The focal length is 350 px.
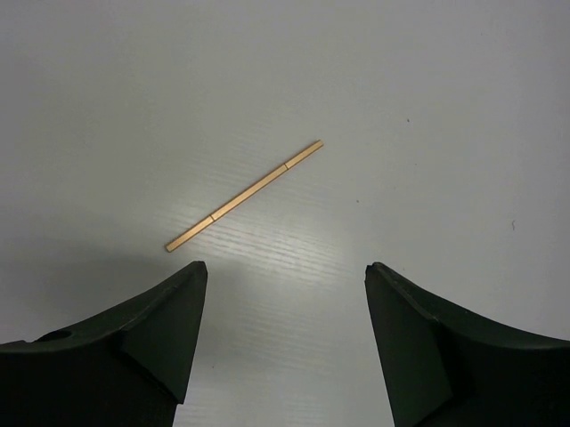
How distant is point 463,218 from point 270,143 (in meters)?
0.208

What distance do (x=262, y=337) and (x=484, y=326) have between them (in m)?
0.217

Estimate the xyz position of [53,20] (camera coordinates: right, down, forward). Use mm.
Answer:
(-167, -138, 243)

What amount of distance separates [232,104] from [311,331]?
7.68 inches

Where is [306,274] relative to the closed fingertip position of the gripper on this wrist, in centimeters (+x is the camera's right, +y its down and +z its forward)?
(1.5, 2.5, 14.1)

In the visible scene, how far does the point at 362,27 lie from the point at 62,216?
0.298 meters

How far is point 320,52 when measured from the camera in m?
0.309

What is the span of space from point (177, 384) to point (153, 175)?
0.182 metres

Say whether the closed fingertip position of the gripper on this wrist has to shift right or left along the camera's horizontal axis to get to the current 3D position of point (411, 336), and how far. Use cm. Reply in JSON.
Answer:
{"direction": "right", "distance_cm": 3.6}

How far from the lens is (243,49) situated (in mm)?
287

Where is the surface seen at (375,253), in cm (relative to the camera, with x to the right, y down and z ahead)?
(7.5, 3.1, 31.2)

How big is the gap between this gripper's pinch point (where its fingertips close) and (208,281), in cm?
13.3

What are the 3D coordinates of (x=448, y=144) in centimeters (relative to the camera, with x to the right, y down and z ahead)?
(15.7, -7.3, 34.9)

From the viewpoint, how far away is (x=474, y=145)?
14.16 inches

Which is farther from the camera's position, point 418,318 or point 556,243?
point 556,243

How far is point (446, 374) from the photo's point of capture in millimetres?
75

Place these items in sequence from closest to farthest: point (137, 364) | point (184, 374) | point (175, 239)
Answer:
1. point (137, 364)
2. point (184, 374)
3. point (175, 239)

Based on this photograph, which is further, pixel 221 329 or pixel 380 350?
pixel 221 329

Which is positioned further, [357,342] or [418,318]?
[357,342]

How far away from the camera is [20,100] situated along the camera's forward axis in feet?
0.764

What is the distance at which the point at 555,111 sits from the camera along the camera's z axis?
1.324 ft

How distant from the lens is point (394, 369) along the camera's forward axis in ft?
0.367

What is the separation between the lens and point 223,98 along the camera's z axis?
0.912 feet

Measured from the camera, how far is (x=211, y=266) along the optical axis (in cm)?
26.6

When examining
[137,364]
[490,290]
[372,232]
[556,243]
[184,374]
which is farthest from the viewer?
[556,243]

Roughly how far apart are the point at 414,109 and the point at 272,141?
0.150 metres

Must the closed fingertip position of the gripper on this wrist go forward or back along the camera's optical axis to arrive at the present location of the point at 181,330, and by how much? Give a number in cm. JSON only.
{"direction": "back", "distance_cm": 3.5}
